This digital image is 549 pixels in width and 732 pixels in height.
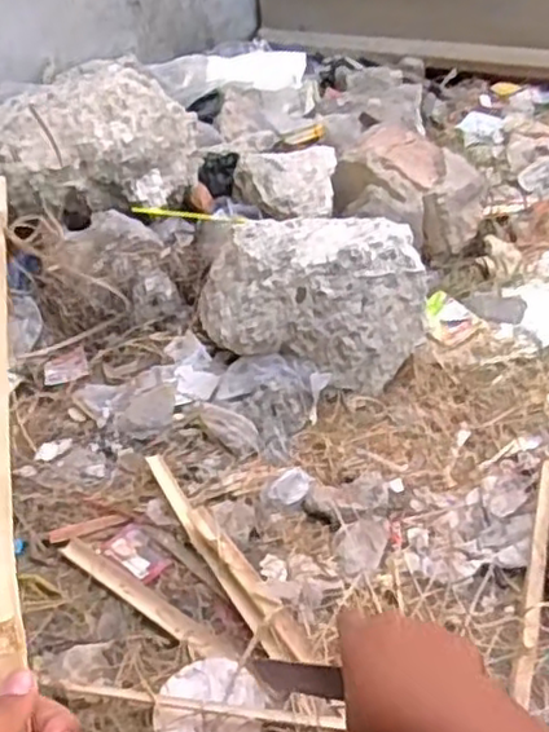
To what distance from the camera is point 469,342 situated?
1349mm

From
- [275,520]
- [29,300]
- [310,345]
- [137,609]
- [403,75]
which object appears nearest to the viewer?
[137,609]

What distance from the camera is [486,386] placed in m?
1.28

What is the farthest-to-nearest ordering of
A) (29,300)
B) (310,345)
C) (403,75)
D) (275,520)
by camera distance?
1. (403,75)
2. (29,300)
3. (310,345)
4. (275,520)

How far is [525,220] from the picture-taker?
1.50 meters

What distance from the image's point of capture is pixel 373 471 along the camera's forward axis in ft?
3.81

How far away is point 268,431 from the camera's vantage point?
1.21m

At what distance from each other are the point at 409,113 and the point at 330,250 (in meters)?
0.77

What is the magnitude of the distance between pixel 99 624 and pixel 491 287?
2.854 feet

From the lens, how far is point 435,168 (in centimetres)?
147.3

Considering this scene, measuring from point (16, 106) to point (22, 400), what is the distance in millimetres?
539

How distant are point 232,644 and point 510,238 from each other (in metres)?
0.92

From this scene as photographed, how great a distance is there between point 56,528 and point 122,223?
0.58m

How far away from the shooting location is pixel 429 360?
4.327 ft

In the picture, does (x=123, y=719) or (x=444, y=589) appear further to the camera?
(x=444, y=589)

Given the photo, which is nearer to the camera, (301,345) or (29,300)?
(301,345)

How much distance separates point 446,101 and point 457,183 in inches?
22.59

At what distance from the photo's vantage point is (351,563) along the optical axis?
1030 mm

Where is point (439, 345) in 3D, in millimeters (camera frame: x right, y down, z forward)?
(264, -31, 1344)

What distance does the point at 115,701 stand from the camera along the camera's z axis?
2.927 feet

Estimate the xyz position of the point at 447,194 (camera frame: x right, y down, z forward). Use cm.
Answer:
(28.6, -28.3, 141.8)

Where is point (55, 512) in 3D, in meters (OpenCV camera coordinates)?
(-0.305, 0.204, 1.120)

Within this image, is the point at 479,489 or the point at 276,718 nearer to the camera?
the point at 276,718
